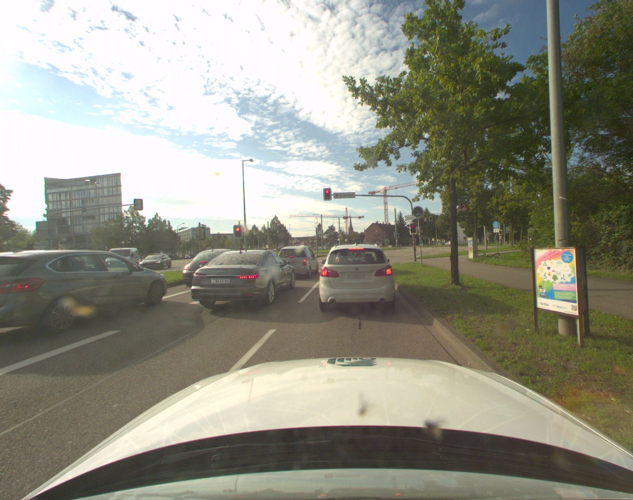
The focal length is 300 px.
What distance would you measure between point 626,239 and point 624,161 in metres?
2.36

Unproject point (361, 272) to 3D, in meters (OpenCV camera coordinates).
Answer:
(1.04, 0.50, 6.63)

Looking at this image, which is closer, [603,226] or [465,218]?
[603,226]

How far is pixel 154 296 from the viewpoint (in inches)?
346

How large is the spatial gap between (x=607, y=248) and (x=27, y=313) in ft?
47.7

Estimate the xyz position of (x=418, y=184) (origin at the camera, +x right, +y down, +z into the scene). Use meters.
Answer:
(3.74, -2.33, 10.43)

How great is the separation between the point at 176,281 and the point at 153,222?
8065 cm

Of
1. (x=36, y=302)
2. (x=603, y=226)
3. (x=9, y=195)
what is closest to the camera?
(x=36, y=302)

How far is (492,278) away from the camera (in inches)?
391

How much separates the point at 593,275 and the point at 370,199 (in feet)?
54.2

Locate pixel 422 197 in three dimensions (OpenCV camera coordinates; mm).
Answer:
(3873, -1874, 10448)

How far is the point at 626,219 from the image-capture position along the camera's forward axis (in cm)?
773

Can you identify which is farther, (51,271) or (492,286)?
(492,286)

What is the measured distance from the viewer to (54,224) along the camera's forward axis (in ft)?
89.7

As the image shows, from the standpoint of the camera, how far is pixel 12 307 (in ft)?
18.4

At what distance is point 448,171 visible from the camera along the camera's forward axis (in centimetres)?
713

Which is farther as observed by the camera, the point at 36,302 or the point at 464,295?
the point at 464,295

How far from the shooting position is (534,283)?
4.05 meters

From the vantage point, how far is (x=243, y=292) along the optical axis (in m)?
7.27

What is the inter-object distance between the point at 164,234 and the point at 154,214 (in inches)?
233

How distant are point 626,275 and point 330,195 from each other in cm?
1862

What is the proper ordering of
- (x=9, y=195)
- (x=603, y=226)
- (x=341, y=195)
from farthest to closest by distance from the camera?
(x=9, y=195) > (x=341, y=195) > (x=603, y=226)

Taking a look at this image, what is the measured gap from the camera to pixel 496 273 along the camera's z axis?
439 inches
